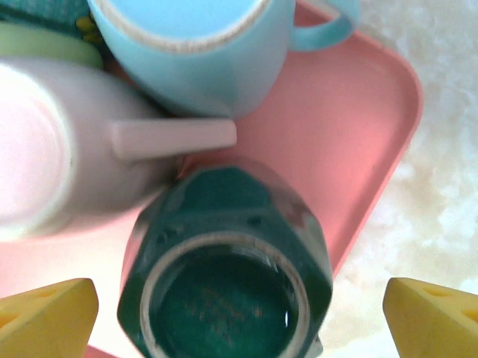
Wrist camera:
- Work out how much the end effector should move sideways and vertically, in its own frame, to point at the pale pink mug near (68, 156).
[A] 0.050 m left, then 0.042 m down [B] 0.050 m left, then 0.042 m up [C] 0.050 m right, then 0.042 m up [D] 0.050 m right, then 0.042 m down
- [B] 0.050 m left, then 0.042 m up
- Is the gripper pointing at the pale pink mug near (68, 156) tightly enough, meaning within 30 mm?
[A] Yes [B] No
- [B] No
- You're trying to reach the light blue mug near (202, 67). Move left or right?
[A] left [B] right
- [A] left
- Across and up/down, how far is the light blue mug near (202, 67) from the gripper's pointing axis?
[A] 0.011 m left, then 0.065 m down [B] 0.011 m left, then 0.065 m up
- [B] 0.011 m left, then 0.065 m up
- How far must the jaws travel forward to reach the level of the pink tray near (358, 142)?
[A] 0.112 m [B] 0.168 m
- [A] 0.112 m
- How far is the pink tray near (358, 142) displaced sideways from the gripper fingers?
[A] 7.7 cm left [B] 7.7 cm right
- [B] 7.7 cm right
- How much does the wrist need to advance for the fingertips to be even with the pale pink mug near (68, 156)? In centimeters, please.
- 1.1 cm
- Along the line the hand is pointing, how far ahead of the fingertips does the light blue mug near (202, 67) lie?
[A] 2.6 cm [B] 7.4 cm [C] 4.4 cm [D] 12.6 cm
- [A] 2.6 cm
